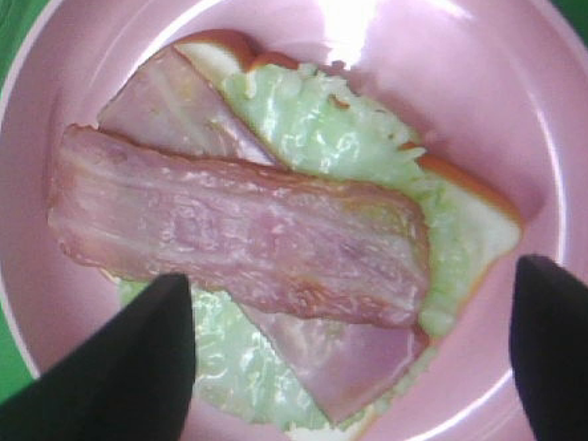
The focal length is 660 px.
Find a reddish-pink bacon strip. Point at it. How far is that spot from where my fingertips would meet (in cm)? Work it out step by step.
Where the fingertips would meet: pixel (340, 313), depth: about 12.0 cm
Reddish-pink bacon strip: pixel (300, 245), depth: about 20.0 cm
Ahead = object depth - fingertip depth = 20.0 - 12.0 = 8.0 cm
Right of the fingertips: about -1.2 cm
Down from the fingertips: about 0.0 cm
Distance = sqrt(ahead^2 + right^2 + down^2) = sqrt(8.0^2 + (-1.2)^2 + 0.0^2) = 8.1 cm
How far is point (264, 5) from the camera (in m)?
0.219
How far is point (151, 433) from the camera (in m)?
0.097
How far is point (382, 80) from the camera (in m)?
0.215
